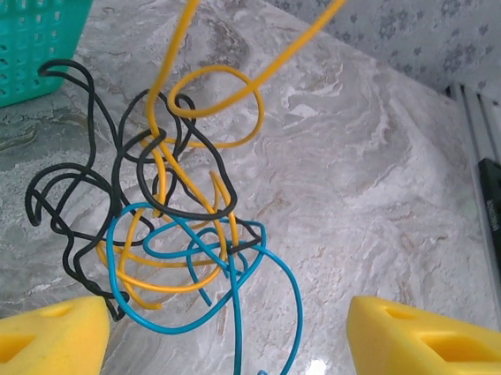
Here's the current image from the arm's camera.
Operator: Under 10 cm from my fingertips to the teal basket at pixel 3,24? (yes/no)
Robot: No.
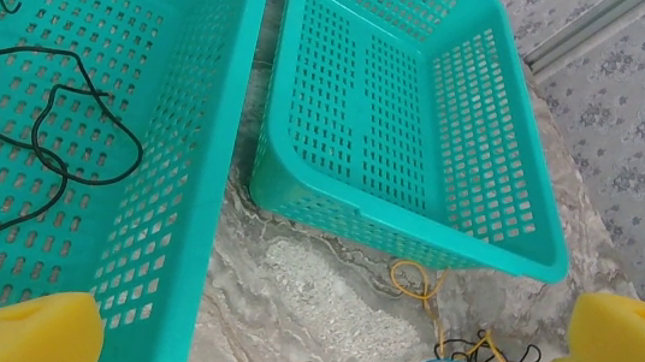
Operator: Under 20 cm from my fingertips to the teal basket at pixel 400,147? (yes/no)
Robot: No.
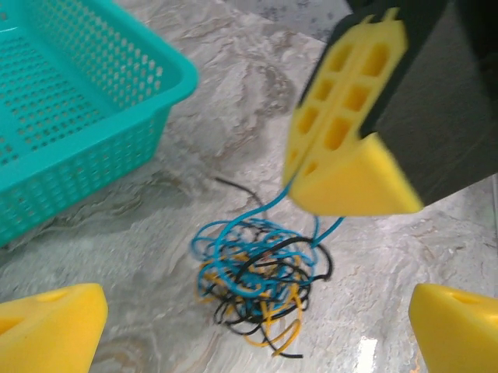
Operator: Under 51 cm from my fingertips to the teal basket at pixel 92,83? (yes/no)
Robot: Yes.
